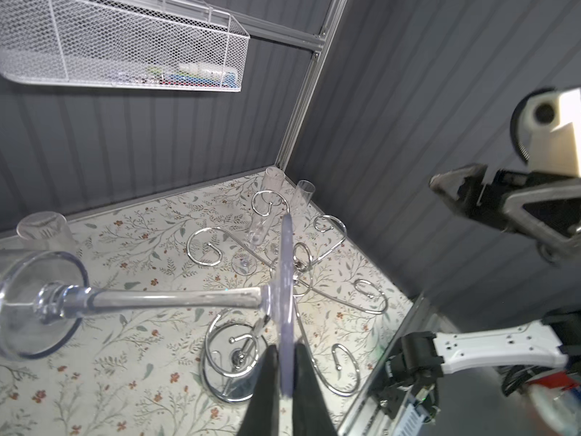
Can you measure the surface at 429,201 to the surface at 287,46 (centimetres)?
61.4
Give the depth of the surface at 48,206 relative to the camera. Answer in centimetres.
57.0
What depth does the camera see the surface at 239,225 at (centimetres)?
76.5
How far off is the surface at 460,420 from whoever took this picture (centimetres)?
60.0
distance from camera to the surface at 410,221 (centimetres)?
80.1
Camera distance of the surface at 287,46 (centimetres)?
74.1
